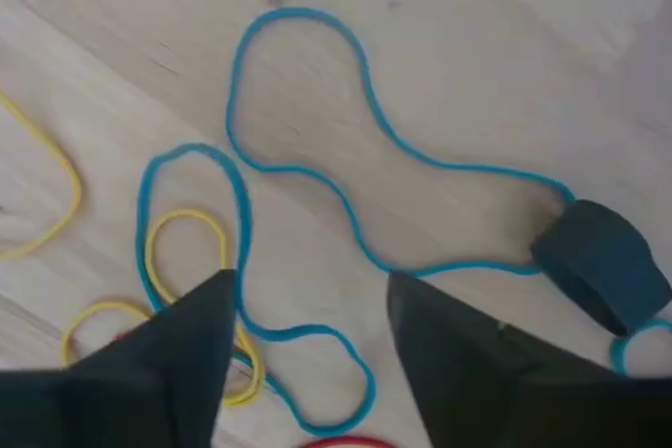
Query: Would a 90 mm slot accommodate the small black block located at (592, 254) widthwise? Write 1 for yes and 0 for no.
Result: 1
